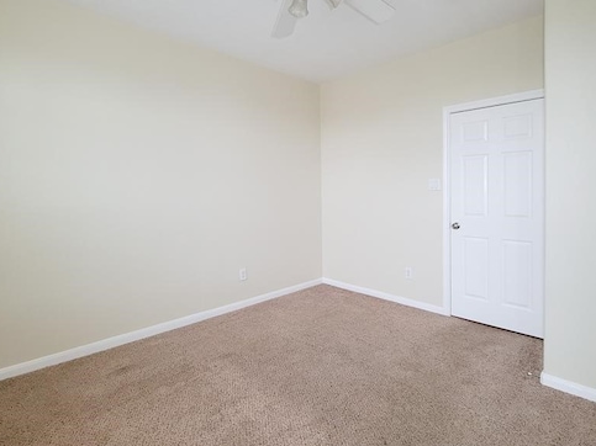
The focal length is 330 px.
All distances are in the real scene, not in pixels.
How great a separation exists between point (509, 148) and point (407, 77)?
4.02 ft

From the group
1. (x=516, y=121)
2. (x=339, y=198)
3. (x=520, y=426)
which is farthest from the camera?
(x=339, y=198)

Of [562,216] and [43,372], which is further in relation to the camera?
[43,372]

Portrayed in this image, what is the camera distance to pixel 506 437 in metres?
1.63

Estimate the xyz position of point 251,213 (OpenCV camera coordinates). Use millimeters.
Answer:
(-482, -112, 3536)

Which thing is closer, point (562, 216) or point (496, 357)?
point (562, 216)

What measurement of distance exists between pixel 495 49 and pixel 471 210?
1.39 m

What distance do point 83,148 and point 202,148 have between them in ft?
3.08

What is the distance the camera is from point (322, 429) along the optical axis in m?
1.76

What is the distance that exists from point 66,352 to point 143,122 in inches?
71.2

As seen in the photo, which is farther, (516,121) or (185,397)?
(516,121)

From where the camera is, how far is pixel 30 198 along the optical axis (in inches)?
91.9

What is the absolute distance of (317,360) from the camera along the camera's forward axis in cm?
244

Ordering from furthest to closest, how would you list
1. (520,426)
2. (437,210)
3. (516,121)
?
(437,210) → (516,121) → (520,426)

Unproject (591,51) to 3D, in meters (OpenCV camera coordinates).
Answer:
(1.62, -0.95, 1.66)

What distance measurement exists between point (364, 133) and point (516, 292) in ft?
7.03

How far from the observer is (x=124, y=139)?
269cm

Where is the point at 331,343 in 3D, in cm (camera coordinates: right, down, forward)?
(27, 94, 270)

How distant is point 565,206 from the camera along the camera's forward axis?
6.01 feet

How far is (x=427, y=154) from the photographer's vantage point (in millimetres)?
3151

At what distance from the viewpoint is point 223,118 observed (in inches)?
128

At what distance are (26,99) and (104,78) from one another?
52 cm

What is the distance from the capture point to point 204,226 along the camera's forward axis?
3.20m
